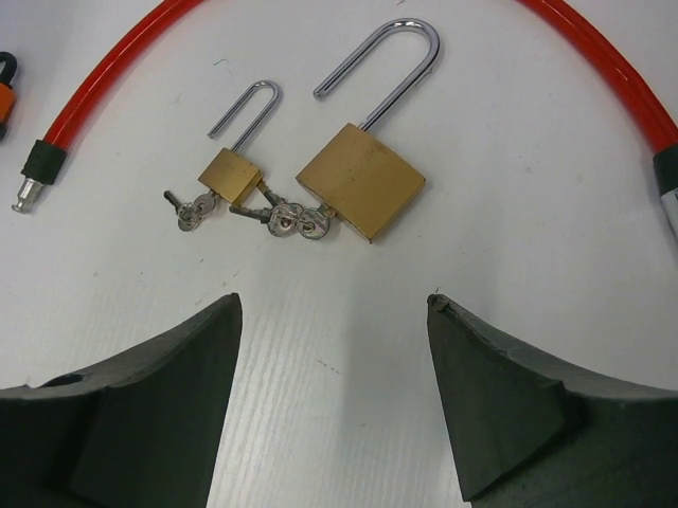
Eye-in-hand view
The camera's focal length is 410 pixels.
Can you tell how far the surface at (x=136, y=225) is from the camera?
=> 25.5 cm.
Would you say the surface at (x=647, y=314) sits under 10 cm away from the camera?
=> Nope.
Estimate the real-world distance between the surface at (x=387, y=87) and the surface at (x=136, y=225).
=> 17.6 cm.
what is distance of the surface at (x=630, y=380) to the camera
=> 19.0 cm.
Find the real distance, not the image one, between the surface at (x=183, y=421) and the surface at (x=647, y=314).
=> 21.0 cm.
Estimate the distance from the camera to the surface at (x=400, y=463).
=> 19.8 cm.
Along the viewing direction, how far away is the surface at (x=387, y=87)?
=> 24.9 cm.
